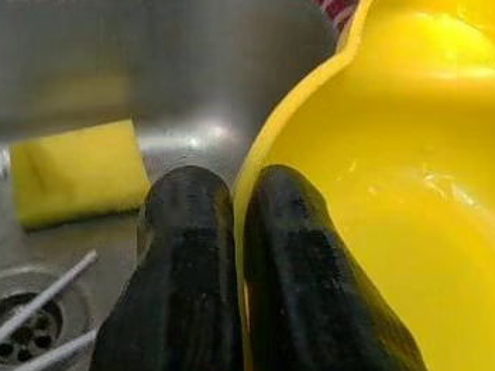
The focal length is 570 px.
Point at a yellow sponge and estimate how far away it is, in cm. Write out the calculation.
Pixel: (81, 172)
Opposite edges: (13, 188), (141, 162)
Apparent size = sqrt((141 - 13)^2 + (188 - 162)^2) = 131 px
Physical size: about 8.9 cm
Distance from the camera = focal length * physical size / apparent size = 570 * 8.9 / 131 = 38.7 cm
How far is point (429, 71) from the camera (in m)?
0.143
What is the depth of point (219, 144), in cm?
41.5
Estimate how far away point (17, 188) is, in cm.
38.5
